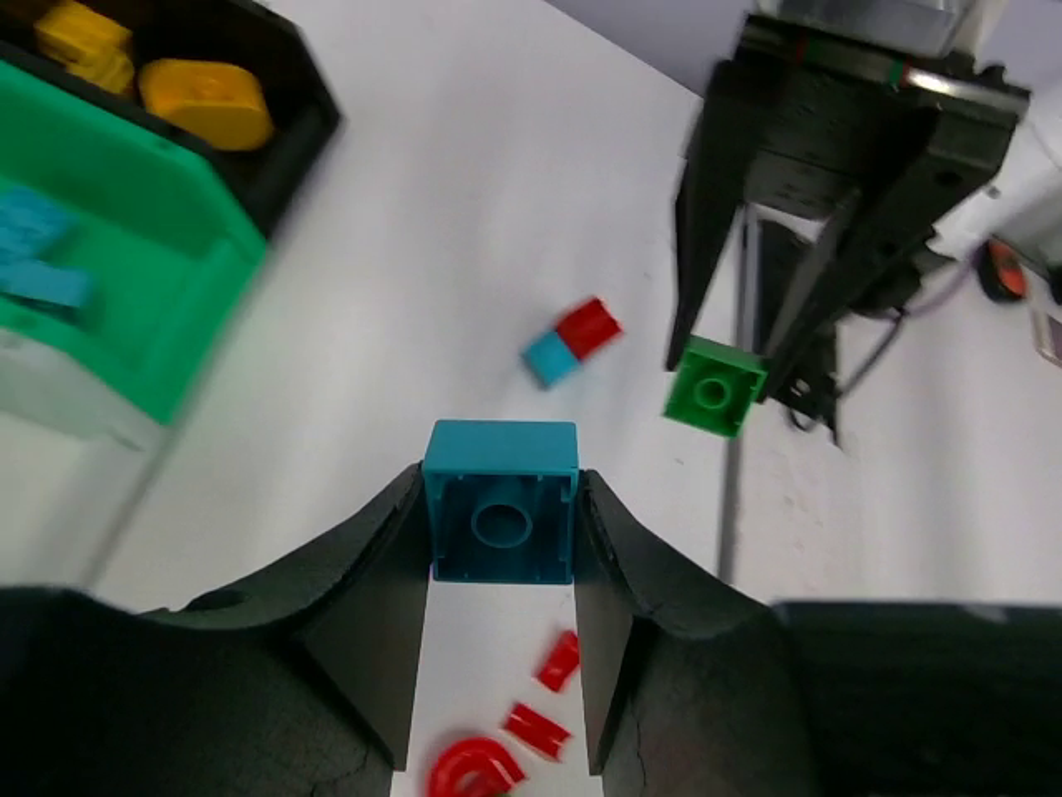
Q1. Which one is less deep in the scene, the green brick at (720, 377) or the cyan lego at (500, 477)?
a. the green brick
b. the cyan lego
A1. b. the cyan lego

